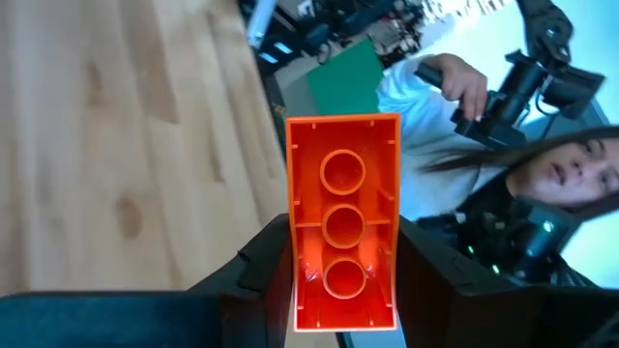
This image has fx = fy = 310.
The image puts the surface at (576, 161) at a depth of 567 millimetres.
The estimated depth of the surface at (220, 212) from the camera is 322 millimetres.
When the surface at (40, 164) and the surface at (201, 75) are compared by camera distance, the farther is the surface at (201, 75).
